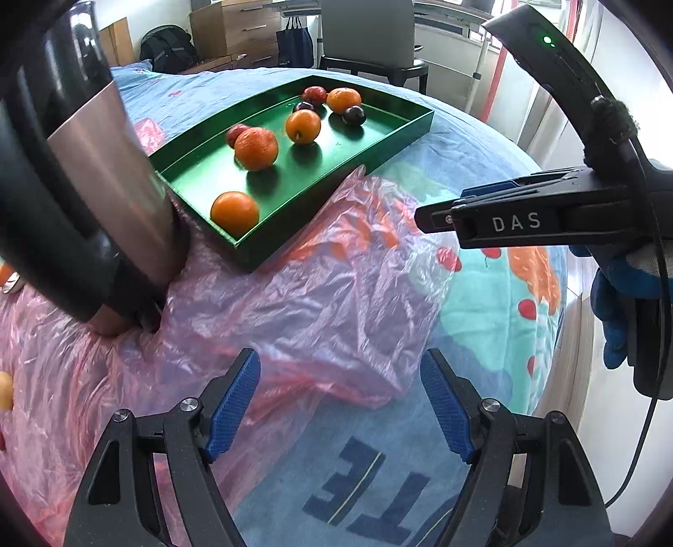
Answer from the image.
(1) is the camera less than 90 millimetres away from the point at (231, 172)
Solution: no
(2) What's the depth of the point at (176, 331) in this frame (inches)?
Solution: It's 5.6 inches away.
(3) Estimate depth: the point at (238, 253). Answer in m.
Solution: Close to 0.159 metres.
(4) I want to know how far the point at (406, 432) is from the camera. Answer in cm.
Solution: Looks like 13.0 centimetres.
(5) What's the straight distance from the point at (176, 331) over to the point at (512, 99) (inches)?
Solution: About 98.7 inches.
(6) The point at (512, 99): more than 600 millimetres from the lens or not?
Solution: yes
